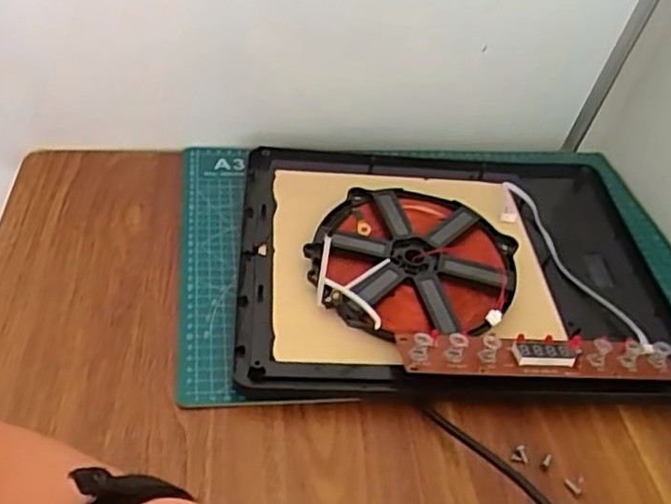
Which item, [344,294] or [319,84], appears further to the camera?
[319,84]

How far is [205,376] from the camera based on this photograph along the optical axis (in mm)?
463

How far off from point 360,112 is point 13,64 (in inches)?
13.88

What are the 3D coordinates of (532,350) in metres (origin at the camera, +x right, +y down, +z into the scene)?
(0.139, 0.069, 0.477)

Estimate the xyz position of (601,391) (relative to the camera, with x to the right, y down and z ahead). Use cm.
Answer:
(18.7, 9.8, 47.4)

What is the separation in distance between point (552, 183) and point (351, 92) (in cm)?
22.6

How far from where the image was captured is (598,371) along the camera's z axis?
48.3 centimetres

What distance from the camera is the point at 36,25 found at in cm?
60.2

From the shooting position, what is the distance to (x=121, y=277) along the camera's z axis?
530 millimetres

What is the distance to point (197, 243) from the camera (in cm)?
56.6

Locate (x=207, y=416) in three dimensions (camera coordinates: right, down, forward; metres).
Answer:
(-0.086, 0.110, 0.446)

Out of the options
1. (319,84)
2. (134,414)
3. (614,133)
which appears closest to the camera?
(134,414)

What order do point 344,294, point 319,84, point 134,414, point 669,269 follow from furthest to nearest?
point 319,84, point 669,269, point 344,294, point 134,414

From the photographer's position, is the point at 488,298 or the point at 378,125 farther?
the point at 378,125

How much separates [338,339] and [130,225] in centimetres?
21.6

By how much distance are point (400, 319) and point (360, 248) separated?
7.3 centimetres

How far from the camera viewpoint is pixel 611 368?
48.7cm

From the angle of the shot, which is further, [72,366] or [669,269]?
[669,269]

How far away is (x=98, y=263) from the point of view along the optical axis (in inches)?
20.90

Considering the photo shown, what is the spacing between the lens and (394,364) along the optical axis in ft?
1.57

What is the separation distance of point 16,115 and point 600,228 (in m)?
0.59

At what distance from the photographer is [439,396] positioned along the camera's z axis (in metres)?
0.46

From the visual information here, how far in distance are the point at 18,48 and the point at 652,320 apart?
616mm
